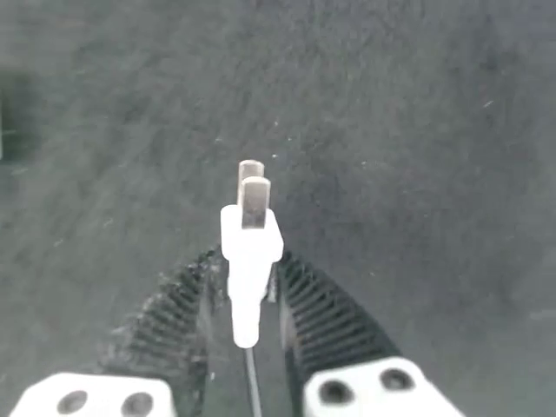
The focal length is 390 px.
Say the depth of the prongs near x=253, y=193. [millimeters]
Answer:
About 108 mm
I need to know which is nearer the camera, the spot at x=430, y=94 or the white two-prong plug near x=249, y=240.
Answer:
The white two-prong plug near x=249, y=240
Give me the depth of the spot at x=501, y=21. [millimeters]
Answer:
About 144 mm
Report the point-to-point distance between the prongs near x=253, y=193 and the white two-prong plug near x=249, y=240. [millimeters]
Answer:
About 14 mm
Could you estimate how far the spot at x=488, y=182 is from the camera in millimeters?
Answer:
About 162 mm
Seen from the camera, which is farther off, the spot at x=389, y=280 or the spot at x=153, y=368?
Answer:
The spot at x=389, y=280
distance from camera to the spot at x=520, y=29 in millimeters?
Answer:
About 145 mm
